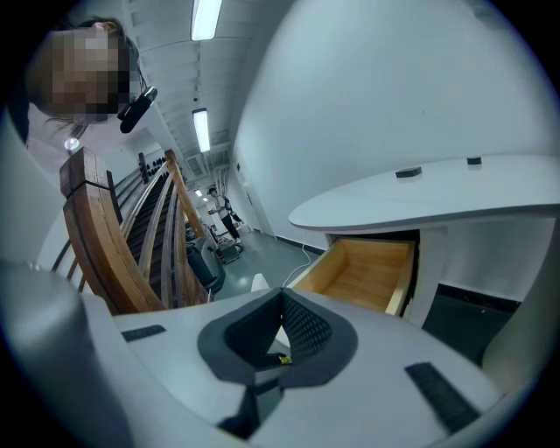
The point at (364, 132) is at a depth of 57 cm.
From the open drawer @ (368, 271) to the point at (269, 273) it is 144 cm.
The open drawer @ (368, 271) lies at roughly 35 cm from the camera.
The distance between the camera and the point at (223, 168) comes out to 378 cm.
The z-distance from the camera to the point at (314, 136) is 88 cm.
